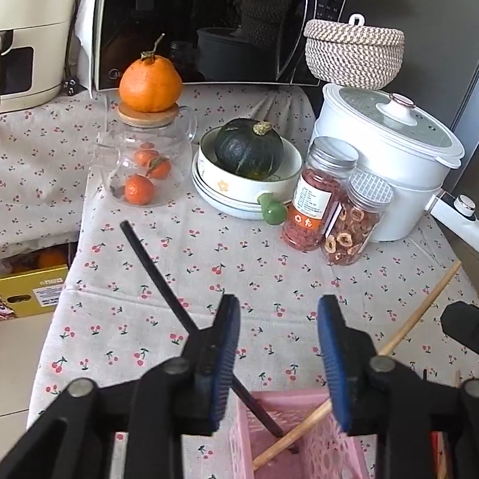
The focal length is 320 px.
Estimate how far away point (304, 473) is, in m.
0.22
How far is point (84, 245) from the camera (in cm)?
34.0
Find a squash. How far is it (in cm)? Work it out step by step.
Pixel: (246, 146)
Edge pixels: (214, 143), (283, 154)
Apparent span = √((283 − 214)² + (154 − 143)²) = 70 px
Physical span ≈ 9.7 cm
Depth = focal length × physical span ÷ apparent span = 320 × 9.7 ÷ 70 = 44.3 cm
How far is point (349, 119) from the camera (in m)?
0.38
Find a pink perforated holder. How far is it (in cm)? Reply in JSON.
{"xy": [328, 466], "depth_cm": 18.7}
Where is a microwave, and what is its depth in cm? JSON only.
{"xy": [232, 5], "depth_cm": 42.7}
